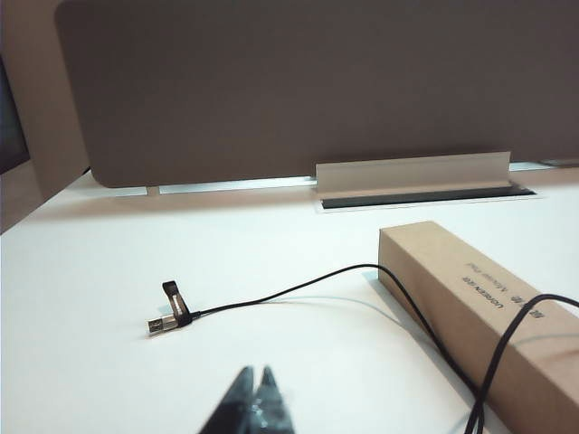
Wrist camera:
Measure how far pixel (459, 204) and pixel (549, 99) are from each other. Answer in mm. About 298 millimetres.
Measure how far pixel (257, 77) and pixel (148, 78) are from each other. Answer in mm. About 185 millimetres.
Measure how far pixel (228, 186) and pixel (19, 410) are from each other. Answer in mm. About 571 millimetres.
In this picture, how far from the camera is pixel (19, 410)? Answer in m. About 0.321 metres.
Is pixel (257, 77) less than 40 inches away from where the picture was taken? Yes.
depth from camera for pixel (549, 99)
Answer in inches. About 30.6 inches.
